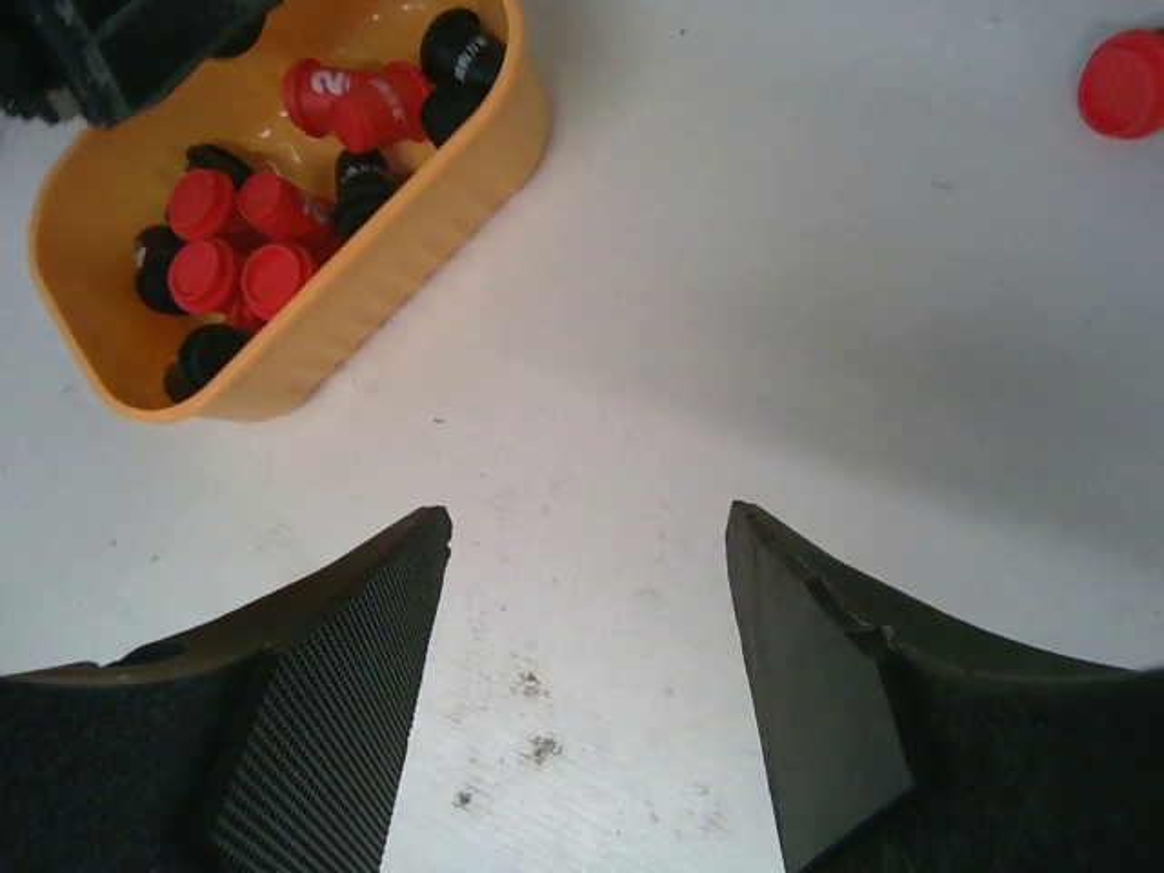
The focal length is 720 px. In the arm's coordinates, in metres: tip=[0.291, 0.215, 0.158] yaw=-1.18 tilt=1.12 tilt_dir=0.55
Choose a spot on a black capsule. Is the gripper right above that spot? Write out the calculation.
Black capsule: pixel (459, 53)
Spot straight below the gripper: (688, 563)
Offset right in the image: about -0.088 m
Offset up in the image: about 0.225 m
Image right, in the arm's axes = (cos(yaw), sin(yaw)) = (cos(-1.18), sin(-1.18)) = (0.381, -0.925)
Image up, in the arm's axes = (-sin(yaw), cos(yaw)) = (0.925, 0.381)
Move = offset right * image right + offset up * image up = -0.088 * (0.381, -0.925) + 0.225 * (0.925, 0.381) = (0.175, 0.167) m
Target = tip + move = (0.291, 0.215) + (0.175, 0.167) = (0.466, 0.382) m
Distance to move = sqrt(0.175^2 + 0.167^2) = 0.242 m
Lined up (within 0.02 m)? 0.242 >= 0.02, so no
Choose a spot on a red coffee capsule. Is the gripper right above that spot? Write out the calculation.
Red coffee capsule: pixel (377, 113)
Spot straight below the gripper: (688, 563)
Offset right in the image: about -0.123 m
Offset up in the image: about 0.197 m
Image right, in the arm's axes = (cos(yaw), sin(yaw)) = (cos(-1.18), sin(-1.18)) = (0.381, -0.925)
Image up, in the arm's axes = (-sin(yaw), cos(yaw)) = (0.925, 0.381)
Move = offset right * image right + offset up * image up = -0.123 * (0.381, -0.925) + 0.197 * (0.925, 0.381) = (0.135, 0.189) m
Target = tip + move = (0.291, 0.215) + (0.135, 0.189) = (0.426, 0.404) m
Distance to move = sqrt(0.135^2 + 0.189^2) = 0.232 m
Lined up (within 0.02 m)? 0.232 >= 0.02, so no
